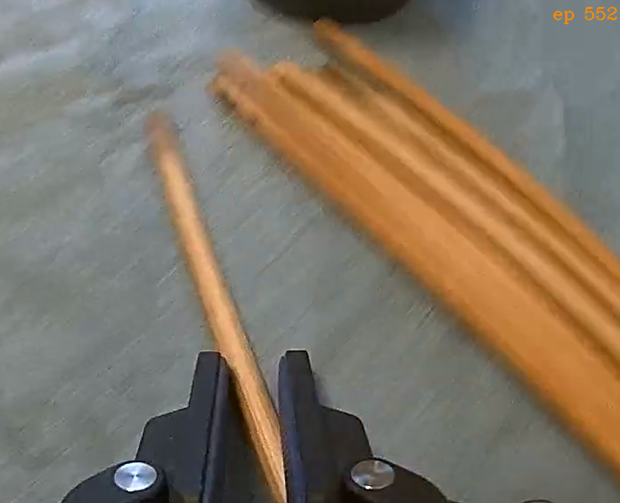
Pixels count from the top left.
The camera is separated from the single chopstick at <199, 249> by 15 centimeters.
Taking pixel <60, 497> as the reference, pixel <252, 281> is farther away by 3 centimeters.
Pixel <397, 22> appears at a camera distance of 20 centimeters.
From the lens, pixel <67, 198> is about 16 centimeters away.
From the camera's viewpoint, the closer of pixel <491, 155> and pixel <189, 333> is pixel <189, 333>.
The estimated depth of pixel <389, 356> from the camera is 13 centimeters.
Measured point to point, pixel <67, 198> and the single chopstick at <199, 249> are 5 centimeters apart.
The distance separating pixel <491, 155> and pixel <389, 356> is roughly 7 centimeters.
